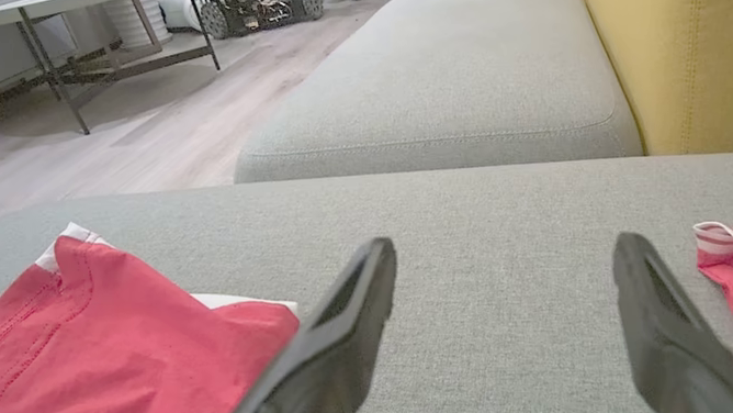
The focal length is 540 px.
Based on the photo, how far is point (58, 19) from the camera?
9.840 feet

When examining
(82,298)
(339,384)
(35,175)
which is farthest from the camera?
(35,175)

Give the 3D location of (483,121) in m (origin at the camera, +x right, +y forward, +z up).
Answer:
(0.148, 0.681, 0.110)

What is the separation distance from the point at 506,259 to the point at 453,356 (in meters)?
0.088

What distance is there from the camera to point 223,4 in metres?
3.378

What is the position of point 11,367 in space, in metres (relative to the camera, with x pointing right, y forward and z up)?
(-0.171, 0.306, -0.079)

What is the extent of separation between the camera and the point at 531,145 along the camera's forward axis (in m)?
0.649

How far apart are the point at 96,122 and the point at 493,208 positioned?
2.246 m

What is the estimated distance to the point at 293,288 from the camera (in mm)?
392

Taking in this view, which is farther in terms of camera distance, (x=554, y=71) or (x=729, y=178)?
(x=554, y=71)

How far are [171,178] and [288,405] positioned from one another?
1687mm

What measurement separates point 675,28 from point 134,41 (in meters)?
3.469

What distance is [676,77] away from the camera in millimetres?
546

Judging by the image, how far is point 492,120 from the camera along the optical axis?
0.677 meters

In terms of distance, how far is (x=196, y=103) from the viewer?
230.6cm

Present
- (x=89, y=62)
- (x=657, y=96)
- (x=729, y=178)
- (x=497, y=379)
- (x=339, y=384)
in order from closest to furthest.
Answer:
(x=339, y=384) < (x=497, y=379) < (x=729, y=178) < (x=657, y=96) < (x=89, y=62)

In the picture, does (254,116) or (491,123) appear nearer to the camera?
(491,123)

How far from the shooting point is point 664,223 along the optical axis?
13.73 inches

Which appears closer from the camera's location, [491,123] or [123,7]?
[491,123]

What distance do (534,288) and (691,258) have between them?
0.342 ft

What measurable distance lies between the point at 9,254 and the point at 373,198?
34.4cm

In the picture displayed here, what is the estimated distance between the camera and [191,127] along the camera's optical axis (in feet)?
6.705

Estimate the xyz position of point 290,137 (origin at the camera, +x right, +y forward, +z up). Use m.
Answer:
(-0.099, 0.775, 0.093)
